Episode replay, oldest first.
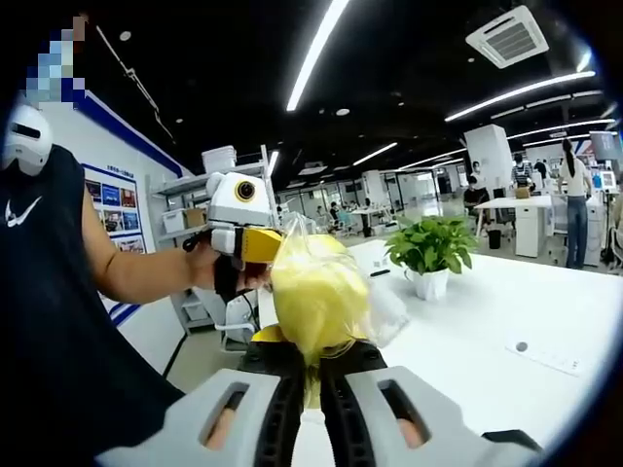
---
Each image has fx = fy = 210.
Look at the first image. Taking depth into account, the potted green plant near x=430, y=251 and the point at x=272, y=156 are 4.43 m apart.
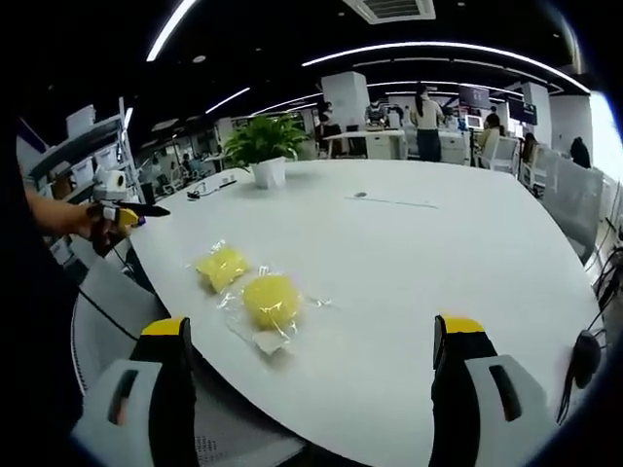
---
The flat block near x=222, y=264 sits 0.35 m from the camera.
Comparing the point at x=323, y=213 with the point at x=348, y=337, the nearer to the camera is the point at x=348, y=337.
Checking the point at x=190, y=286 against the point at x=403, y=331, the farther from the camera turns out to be the point at x=190, y=286.
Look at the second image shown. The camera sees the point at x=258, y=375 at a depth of 0.19 m.
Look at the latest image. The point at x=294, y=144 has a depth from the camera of 0.85 m.
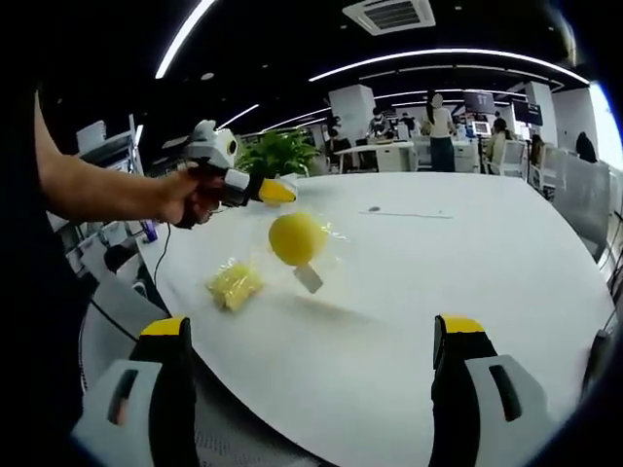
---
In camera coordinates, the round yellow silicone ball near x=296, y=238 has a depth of 0.26 m.
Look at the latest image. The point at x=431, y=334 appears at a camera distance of 0.20 m.
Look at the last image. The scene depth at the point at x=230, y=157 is 0.29 m.
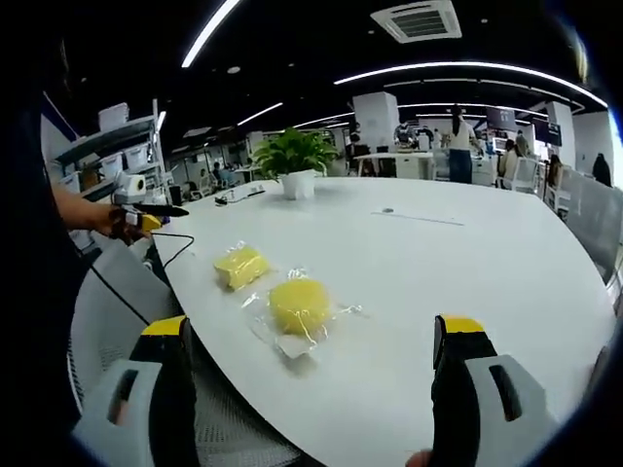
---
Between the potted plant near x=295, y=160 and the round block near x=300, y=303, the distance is 0.71 m.
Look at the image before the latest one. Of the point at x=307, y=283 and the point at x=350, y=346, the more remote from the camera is the point at x=307, y=283.
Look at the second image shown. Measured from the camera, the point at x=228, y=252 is 0.39 m away.
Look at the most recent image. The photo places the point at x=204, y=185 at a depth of 5.31 m.
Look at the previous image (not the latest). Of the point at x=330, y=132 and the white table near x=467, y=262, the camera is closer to the white table near x=467, y=262.
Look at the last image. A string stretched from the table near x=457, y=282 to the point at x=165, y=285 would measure 0.57 m.
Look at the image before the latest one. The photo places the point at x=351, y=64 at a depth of 3.03 m.
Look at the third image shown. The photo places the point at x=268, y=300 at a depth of 0.35 m.
